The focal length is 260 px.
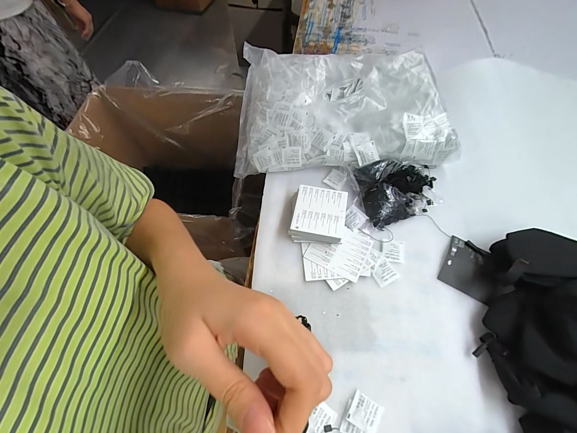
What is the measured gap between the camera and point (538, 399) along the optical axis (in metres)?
0.339

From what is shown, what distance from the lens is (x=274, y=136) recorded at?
556 millimetres

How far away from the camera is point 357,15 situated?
967 millimetres

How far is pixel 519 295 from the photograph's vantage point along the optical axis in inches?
15.99

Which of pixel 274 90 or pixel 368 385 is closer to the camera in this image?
pixel 368 385

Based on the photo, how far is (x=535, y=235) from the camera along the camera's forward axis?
0.462 meters

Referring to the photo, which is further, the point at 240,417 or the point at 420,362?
the point at 420,362

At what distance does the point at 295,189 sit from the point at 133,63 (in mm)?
796

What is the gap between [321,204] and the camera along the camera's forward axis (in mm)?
496

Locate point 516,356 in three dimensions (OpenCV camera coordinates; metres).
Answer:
(0.321, 0.197, 0.372)

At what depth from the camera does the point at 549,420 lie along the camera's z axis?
13.27 inches

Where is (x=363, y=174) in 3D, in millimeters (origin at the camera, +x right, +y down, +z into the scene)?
(151, -84, 532)

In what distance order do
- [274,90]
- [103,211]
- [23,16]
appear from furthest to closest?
[23,16], [274,90], [103,211]

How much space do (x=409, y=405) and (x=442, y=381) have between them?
0.062m

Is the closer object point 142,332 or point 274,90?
point 142,332

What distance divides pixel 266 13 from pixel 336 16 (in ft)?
3.813

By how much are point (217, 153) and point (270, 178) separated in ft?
1.995

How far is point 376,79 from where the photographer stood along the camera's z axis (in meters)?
0.631

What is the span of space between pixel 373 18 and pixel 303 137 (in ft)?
2.501

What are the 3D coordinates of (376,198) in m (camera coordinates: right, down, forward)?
(0.168, -0.034, 0.507)

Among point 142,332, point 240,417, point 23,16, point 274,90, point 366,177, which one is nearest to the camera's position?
point 240,417

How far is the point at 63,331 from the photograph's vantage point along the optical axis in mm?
173

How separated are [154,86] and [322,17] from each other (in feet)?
2.096
